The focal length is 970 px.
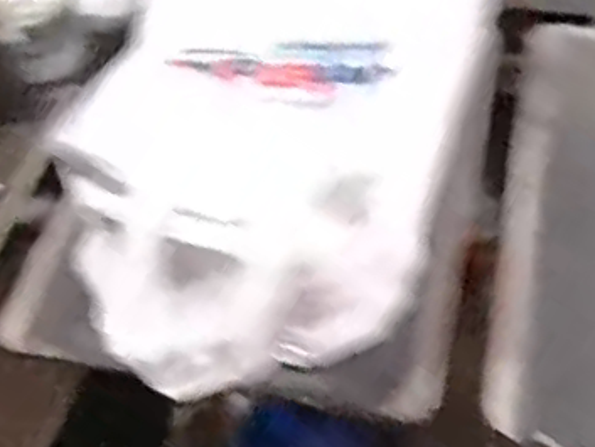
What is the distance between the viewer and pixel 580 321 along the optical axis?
0.962 meters

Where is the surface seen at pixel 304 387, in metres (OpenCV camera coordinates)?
(0.006, 0.148, 0.872)

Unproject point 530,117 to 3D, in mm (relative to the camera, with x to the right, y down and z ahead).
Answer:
(252, -115, 1058)

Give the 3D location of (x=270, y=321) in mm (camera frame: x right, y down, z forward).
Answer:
(-21, 77, 763)

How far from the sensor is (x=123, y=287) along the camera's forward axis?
32.80 inches

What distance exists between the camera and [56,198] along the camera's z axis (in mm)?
1001

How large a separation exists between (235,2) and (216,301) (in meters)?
0.467

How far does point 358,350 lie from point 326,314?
0.048m

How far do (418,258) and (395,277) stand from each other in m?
0.029

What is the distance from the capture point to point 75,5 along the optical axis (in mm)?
1102

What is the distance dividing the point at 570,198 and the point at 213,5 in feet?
1.487

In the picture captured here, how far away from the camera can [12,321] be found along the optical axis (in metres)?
0.937

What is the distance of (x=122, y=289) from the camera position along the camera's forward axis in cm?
83.4

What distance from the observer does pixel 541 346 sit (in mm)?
956

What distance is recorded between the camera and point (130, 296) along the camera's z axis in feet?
2.690

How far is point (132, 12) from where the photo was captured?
1138mm

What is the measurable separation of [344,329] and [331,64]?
0.270 metres
